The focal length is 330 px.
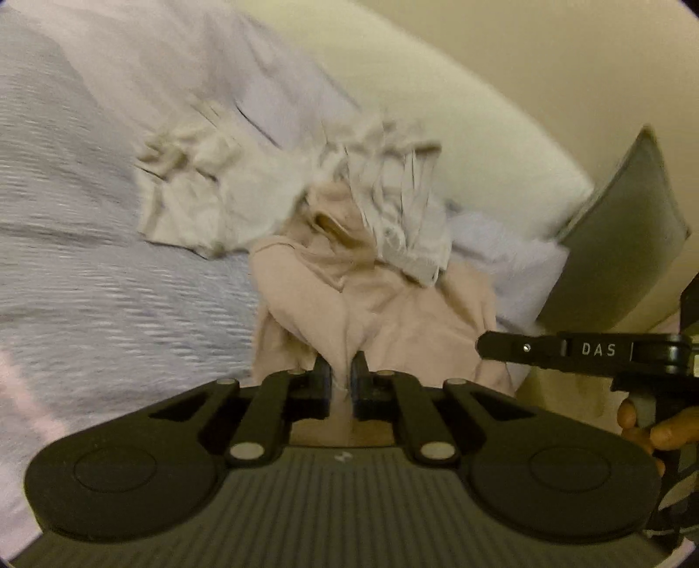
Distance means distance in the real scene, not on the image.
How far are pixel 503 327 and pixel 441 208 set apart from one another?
19.9 cm

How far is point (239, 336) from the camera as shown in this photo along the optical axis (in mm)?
270

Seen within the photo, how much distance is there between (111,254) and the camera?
25.5cm

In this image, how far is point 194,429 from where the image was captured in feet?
0.206

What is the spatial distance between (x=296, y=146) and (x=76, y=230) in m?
0.306

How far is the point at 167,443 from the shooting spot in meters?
0.056

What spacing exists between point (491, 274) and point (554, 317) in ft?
0.770

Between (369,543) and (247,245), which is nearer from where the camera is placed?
(369,543)

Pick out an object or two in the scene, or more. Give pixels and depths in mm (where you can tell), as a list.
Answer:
- pale grey garment (406, 218): 409 mm
- dark cushion (620, 244)
- tan shirt (406, 323)
- cream pillow (459, 131): 446 mm
- grey bedspread (109, 306): 231 mm

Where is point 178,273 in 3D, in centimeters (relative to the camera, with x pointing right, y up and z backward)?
(-15.8, 0.5, -28.0)

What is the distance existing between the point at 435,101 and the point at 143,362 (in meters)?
0.518

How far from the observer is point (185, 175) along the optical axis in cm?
32.6

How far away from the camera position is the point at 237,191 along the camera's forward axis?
0.343 m

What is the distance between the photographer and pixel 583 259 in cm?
43.7

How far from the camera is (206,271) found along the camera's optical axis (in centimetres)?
29.4

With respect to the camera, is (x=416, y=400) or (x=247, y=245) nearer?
(x=416, y=400)

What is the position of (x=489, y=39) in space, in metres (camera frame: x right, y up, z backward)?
(0.257, 0.421, -0.401)

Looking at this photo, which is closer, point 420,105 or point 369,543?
point 369,543
